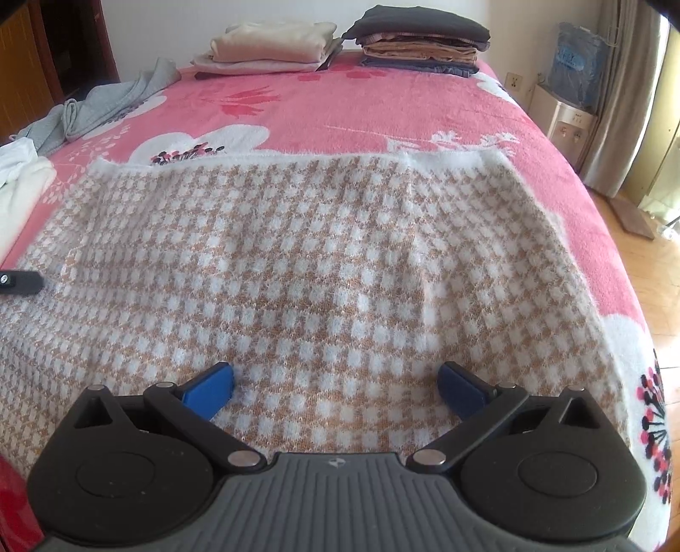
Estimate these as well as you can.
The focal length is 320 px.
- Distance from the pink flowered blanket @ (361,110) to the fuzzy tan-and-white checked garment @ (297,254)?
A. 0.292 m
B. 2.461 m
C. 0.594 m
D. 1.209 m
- A
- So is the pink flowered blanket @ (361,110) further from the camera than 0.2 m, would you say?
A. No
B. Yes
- B
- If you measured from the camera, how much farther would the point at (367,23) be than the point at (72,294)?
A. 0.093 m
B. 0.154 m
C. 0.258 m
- C
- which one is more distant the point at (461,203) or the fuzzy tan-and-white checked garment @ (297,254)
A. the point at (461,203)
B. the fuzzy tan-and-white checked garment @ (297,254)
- A
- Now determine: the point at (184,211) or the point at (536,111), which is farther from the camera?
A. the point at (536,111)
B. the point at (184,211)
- A
